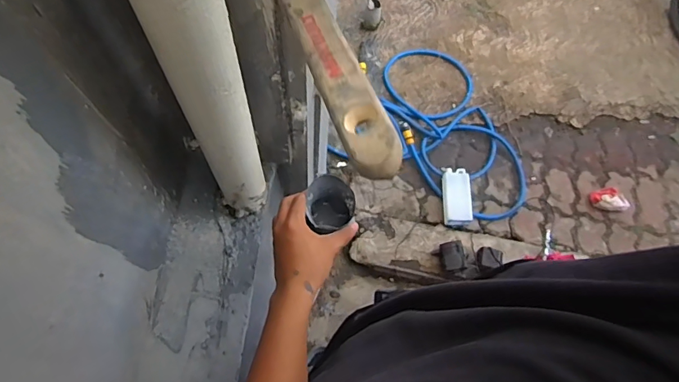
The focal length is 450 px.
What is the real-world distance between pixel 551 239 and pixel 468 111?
59.6 centimetres

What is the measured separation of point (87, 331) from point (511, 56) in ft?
6.527

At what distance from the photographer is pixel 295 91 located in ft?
2.047

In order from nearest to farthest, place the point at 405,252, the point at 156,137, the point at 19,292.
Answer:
the point at 19,292 < the point at 156,137 < the point at 405,252

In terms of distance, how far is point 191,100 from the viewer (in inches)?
18.37

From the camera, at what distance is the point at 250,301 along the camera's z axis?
2.469ft

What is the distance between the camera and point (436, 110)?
1.906m

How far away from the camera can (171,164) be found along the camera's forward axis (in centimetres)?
70.8

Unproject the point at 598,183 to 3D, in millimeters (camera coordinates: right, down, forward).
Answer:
(1008, -32, 1802)

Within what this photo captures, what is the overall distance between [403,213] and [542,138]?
0.684 metres

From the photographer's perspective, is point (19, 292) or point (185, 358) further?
point (185, 358)

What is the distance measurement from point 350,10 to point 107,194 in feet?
5.827

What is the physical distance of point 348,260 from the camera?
5.322ft

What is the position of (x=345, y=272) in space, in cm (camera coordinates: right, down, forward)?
(1.8, 29.5, 162.4)

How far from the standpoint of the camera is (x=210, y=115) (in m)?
0.484

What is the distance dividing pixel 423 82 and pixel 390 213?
62.7 cm

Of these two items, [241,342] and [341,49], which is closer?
[341,49]

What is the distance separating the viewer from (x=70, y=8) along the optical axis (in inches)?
15.65

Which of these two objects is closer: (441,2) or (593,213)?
(593,213)

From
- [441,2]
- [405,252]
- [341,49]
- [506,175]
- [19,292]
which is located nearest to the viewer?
[341,49]

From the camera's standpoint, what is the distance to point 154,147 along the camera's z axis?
2.074 ft

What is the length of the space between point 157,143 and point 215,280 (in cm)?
25.6

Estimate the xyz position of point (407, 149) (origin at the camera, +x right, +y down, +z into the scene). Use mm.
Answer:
(267, -166, 1785)
